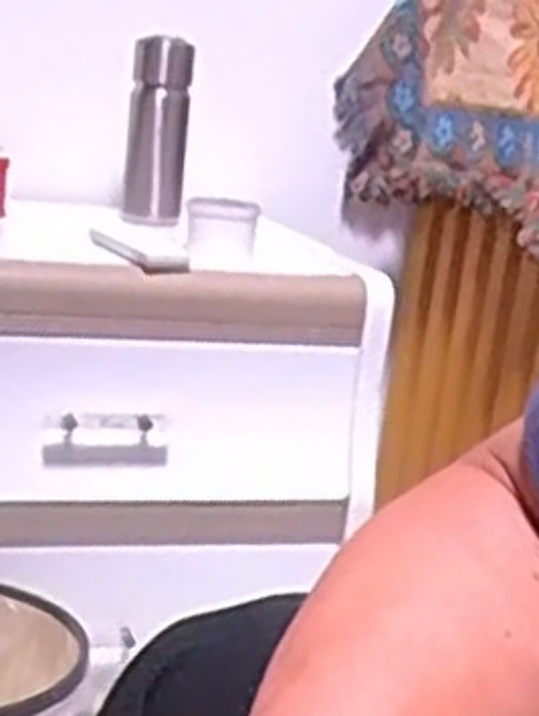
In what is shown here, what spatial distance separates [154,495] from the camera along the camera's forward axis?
3.647ft

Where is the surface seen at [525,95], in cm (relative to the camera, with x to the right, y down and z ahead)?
(24.1, -24.5, 127.9)

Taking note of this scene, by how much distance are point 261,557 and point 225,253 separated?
0.273 m

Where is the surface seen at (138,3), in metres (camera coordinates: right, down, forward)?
(-0.131, -0.348, 1.326)

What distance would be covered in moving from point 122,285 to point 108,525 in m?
0.203

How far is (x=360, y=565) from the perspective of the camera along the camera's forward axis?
36.4 cm

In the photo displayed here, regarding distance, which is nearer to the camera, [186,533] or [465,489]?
[465,489]

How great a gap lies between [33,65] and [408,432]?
0.575 m

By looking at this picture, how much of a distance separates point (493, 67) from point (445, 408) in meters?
0.363

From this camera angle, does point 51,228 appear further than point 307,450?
Yes

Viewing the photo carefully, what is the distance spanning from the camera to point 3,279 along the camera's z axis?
1.045 metres

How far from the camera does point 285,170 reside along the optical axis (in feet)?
4.752

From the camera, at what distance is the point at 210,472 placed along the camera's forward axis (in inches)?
44.38

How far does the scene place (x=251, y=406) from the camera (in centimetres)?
112.7

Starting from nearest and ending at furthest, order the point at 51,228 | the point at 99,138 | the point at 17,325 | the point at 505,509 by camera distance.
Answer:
the point at 505,509
the point at 17,325
the point at 51,228
the point at 99,138

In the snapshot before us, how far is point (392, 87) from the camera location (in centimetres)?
149.7

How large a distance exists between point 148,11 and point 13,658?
64.7cm

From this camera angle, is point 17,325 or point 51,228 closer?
point 17,325

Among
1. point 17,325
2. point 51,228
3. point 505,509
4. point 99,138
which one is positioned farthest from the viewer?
point 99,138

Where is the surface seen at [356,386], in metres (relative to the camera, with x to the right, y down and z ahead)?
(0.076, 0.026, 1.157)

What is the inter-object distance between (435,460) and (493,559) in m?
1.124

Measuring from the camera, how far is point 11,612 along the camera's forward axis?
1.051 m

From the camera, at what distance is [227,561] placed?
1.143 meters
